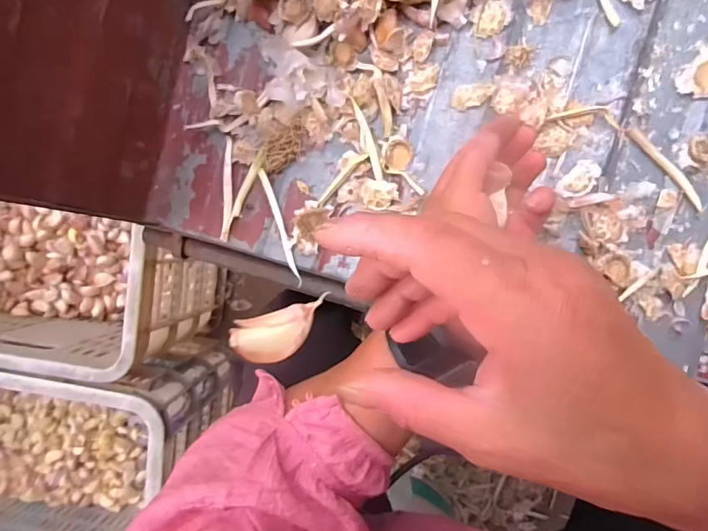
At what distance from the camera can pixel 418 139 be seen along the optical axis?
36.0 centimetres

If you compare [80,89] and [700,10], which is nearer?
[80,89]

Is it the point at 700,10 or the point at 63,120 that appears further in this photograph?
the point at 700,10

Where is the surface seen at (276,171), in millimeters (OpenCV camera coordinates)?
(-61, -73, 363)

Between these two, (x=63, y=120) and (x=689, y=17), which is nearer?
(x=63, y=120)

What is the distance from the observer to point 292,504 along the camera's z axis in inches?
10.13

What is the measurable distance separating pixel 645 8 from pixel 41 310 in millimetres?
832

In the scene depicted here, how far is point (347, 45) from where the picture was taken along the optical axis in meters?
0.357

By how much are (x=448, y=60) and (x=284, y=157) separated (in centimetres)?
14.4

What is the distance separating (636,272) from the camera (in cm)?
34.2

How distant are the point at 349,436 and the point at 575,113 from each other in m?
0.278

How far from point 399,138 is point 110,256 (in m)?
0.565

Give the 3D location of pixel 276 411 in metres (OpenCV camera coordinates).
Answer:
(-0.050, 0.093, 0.290)

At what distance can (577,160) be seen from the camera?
349 millimetres

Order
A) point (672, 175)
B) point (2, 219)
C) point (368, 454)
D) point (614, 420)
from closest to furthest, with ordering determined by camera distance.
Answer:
point (614, 420) < point (368, 454) < point (672, 175) < point (2, 219)

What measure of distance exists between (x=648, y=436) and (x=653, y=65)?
1.062ft

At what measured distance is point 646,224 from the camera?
347mm

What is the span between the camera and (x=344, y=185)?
0.362 metres

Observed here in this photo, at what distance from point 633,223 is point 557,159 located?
2.84 inches

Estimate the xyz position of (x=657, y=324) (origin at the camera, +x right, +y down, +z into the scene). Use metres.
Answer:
(0.218, 0.043, 0.340)

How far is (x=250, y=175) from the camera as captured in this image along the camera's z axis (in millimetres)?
368

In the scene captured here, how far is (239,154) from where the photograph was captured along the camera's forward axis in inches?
14.50

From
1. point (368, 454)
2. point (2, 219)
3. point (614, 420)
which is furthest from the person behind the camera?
point (2, 219)
